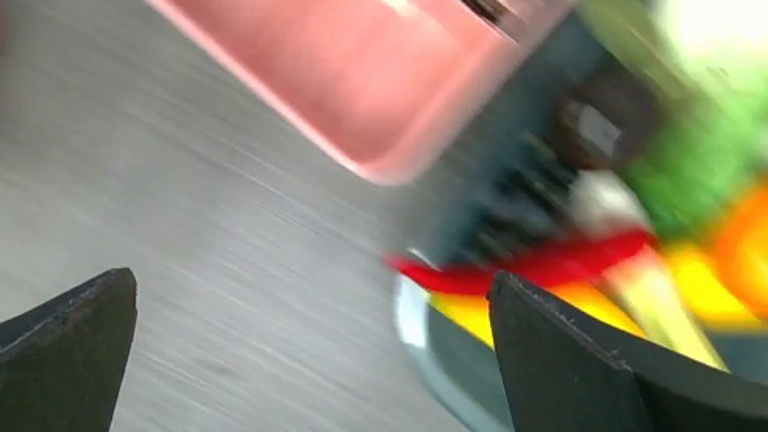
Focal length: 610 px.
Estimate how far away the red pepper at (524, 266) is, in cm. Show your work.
Actual size: about 14.2 cm
Edge pixels: (410, 279), (639, 254)
Size in pixels = sqrt((639 - 410)^2 + (279 - 254)^2) = 230 px
Depth = focal length * actual size / size in pixels = 610 * 14.2 / 230 = 37.7 cm
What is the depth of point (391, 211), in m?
0.446
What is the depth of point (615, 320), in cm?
37.1
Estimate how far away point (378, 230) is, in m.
0.448
